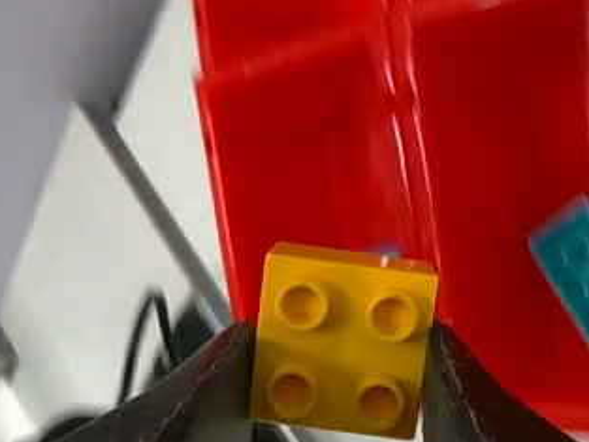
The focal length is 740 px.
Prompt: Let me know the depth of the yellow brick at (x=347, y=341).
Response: approx. 5.3in

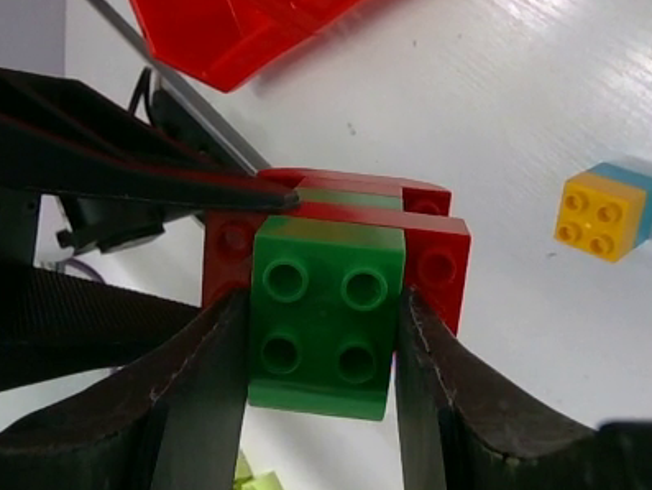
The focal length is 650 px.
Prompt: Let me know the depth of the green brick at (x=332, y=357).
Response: approx. 5.7in

